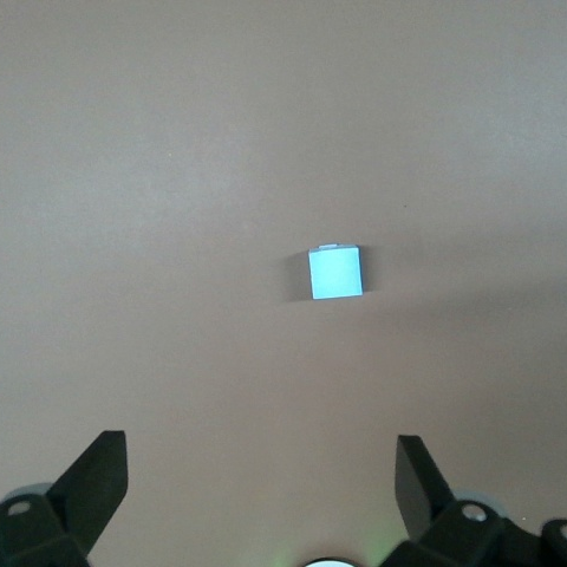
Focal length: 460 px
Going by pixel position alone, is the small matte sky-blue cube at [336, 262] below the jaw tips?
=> No.
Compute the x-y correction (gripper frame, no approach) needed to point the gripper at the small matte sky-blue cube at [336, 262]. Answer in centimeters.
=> The sideways and vertical offset from the gripper's axis to the small matte sky-blue cube at [336, 262] is 6.5 centimeters right and 5.8 centimeters up.
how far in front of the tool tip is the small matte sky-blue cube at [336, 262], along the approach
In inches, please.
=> 16.1 inches.
